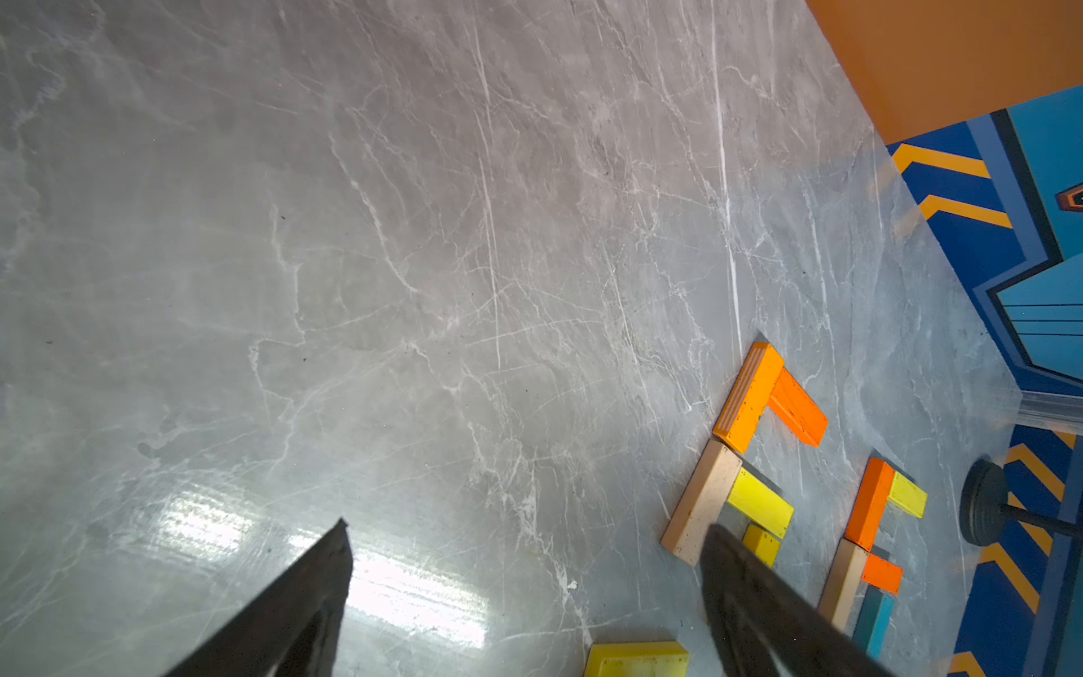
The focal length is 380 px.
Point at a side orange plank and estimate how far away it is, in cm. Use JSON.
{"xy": [874, 492], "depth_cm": 40.7}
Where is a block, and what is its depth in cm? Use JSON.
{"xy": [761, 370], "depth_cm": 31.9}
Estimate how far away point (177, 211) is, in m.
0.167
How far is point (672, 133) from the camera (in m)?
0.283
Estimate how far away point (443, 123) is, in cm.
21.3
